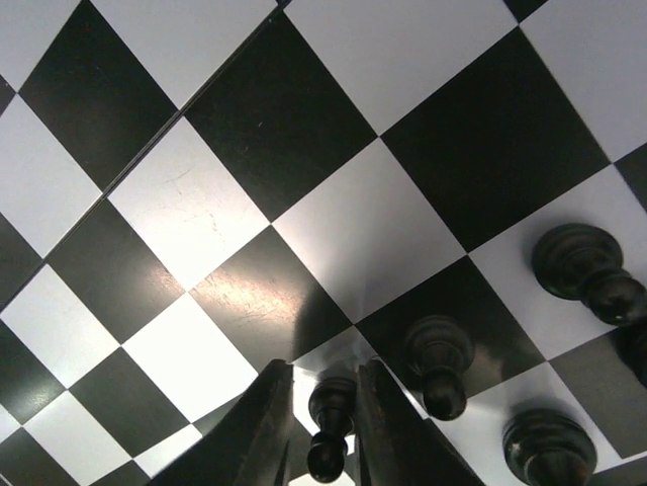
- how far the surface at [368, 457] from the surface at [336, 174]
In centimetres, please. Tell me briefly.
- Roughly 5.9cm in a straight line.
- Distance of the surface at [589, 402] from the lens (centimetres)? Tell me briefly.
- It's about 9.0cm away.
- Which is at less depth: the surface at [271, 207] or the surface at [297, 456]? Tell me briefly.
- It's the surface at [271, 207].
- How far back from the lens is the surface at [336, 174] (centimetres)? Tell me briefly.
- Maybe 8.7cm.
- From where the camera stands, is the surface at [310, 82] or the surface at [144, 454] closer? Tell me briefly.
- the surface at [310, 82]
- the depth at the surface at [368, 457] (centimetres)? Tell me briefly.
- Somewhere near 8.0cm.
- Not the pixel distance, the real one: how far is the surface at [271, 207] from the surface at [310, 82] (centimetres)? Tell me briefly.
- Around 2.9cm.
